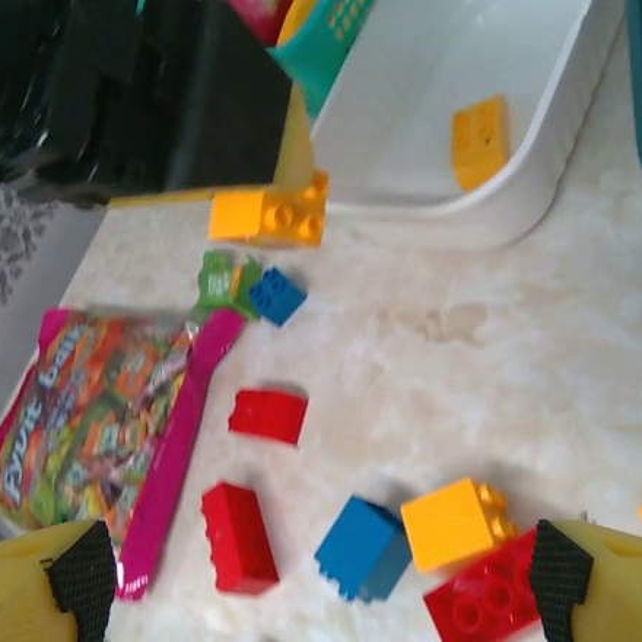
**Question:** Which way could the red lego at (485, 604) slide in the image and risk hitting the blue lego at (365, 553), left or right?
**Answer:** left

**Question:** If this photo were flipped top to bottom, would the blue lego at (365, 553) appear to the right or left of the red lego at (485, 604)?
**Answer:** left

